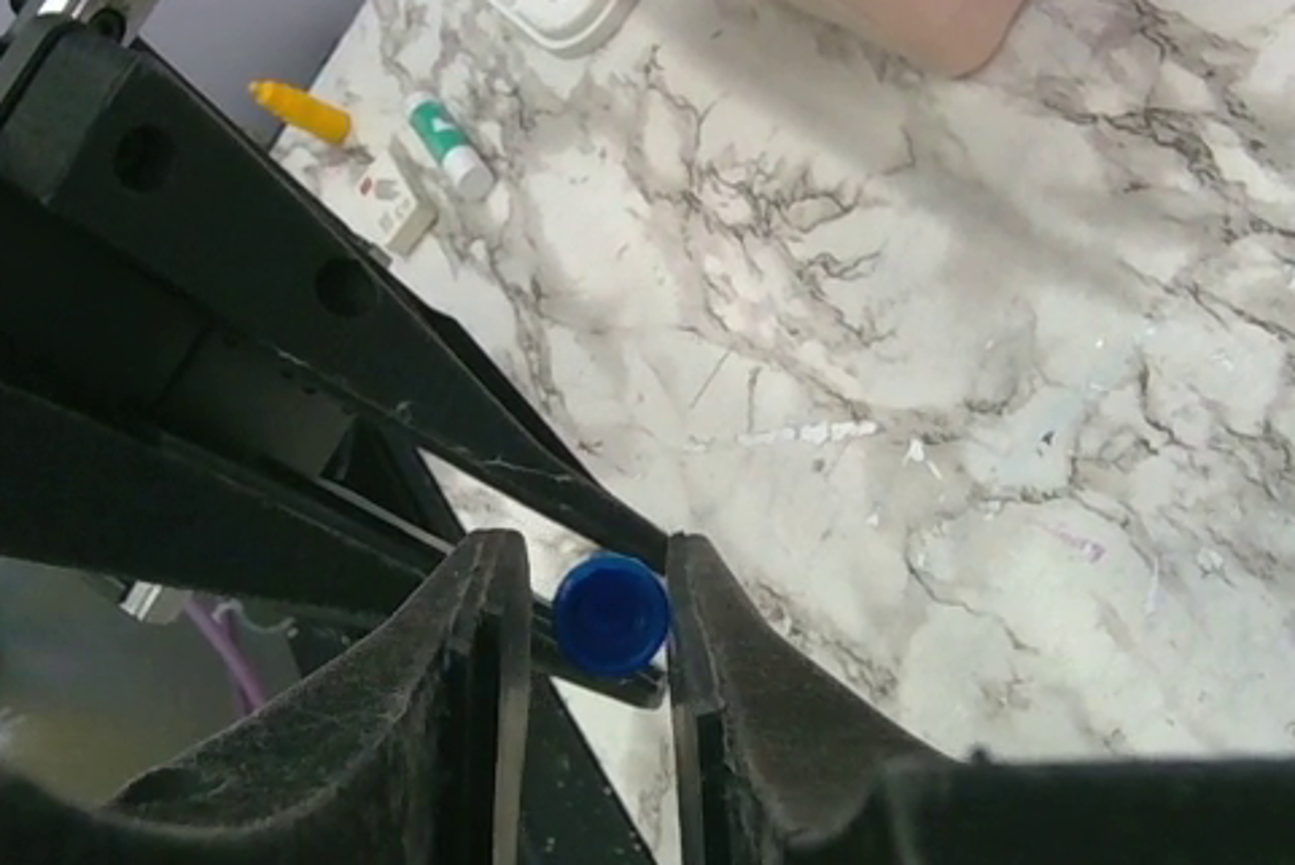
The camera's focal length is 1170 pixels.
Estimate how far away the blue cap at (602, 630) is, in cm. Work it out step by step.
Physical size: about 1.3 cm
Endpoints: (583, 670), (636, 564)
Apparent size = sqrt((636 - 583)^2 + (670 - 564)^2) = 119 px
Depth = focal length * physical size / apparent size = 1170 * 1.3 / 119 = 12.8 cm
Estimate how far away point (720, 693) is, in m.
0.09
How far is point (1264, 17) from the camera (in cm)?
35.9
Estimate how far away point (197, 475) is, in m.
0.15
